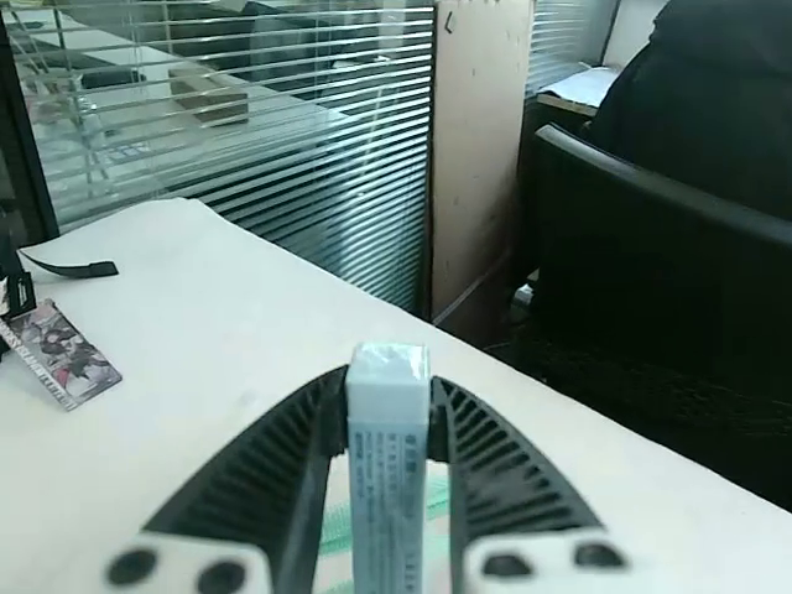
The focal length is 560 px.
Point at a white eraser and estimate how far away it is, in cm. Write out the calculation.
Pixel: (387, 477)
Edge pixels: (349, 468), (426, 468)
Apparent size = 426 - 349 = 77 px
True size ~ 1.7 cm
Depth = focal length * true size / apparent size = 560 * 1.7 / 77 = 12.4 cm
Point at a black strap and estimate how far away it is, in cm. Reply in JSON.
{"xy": [97, 270], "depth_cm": 59.3}
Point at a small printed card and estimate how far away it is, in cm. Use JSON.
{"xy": [62, 352], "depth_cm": 47.0}
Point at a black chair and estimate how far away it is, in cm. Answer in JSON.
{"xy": [644, 248], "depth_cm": 61.0}
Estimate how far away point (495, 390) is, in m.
0.517
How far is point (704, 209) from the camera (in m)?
0.521
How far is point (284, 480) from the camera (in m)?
0.093
